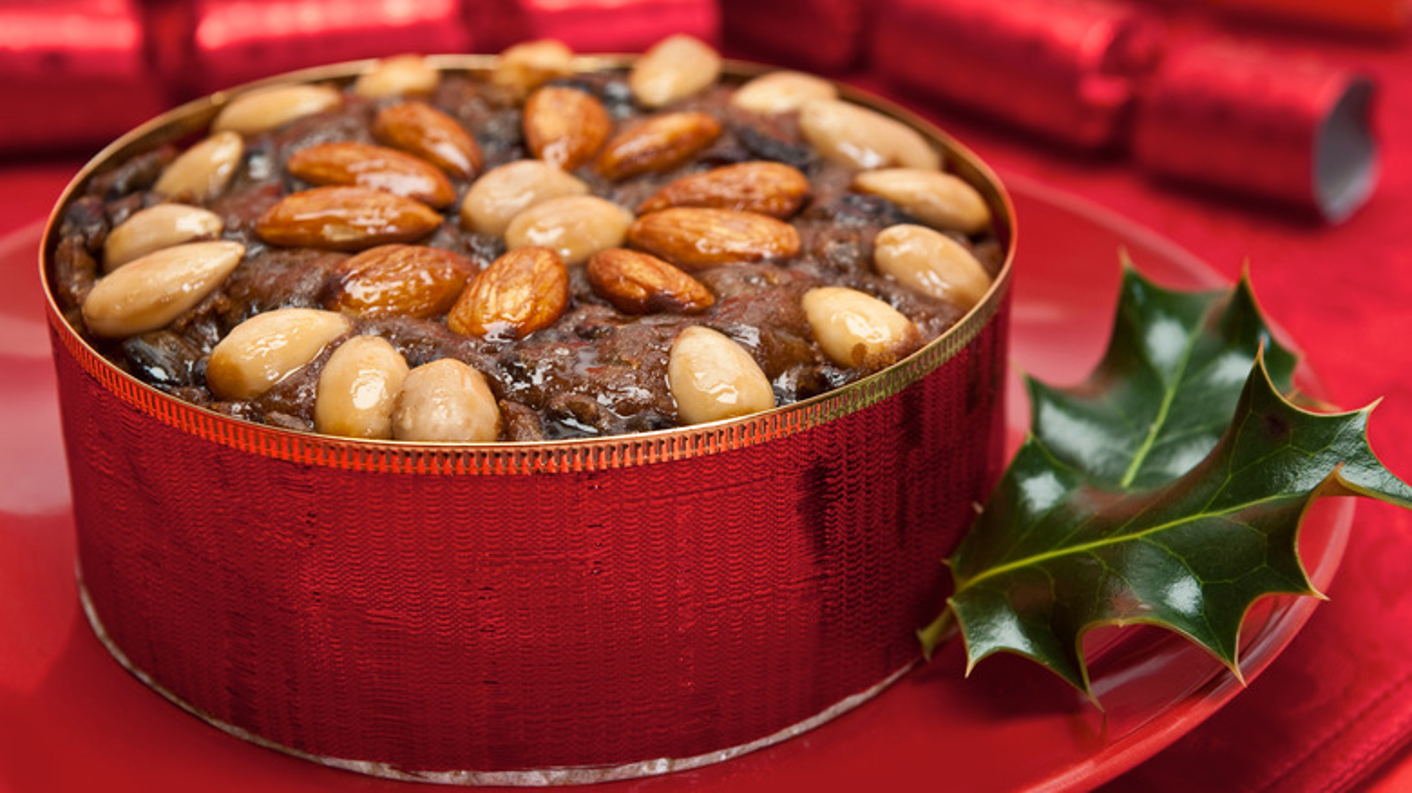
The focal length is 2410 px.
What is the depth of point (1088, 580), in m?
0.314
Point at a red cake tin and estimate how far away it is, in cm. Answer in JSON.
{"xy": [529, 556], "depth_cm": 29.7}
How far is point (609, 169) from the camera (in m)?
0.359
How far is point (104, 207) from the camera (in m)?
0.348
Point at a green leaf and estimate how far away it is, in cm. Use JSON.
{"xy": [1159, 382], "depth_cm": 35.5}
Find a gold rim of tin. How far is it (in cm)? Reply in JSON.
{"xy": [518, 453], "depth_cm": 29.1}
